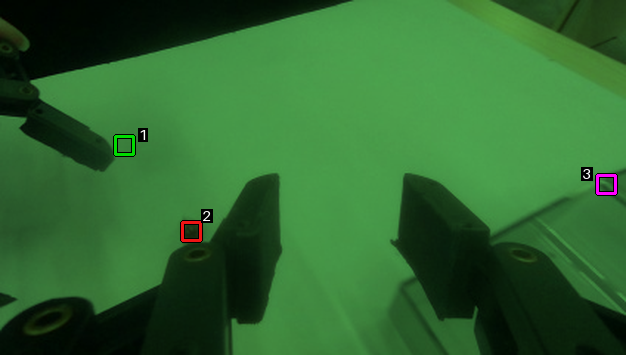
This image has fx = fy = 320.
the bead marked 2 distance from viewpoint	0.191 metres
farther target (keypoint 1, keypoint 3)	keypoint 1
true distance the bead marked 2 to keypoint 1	0.101 metres
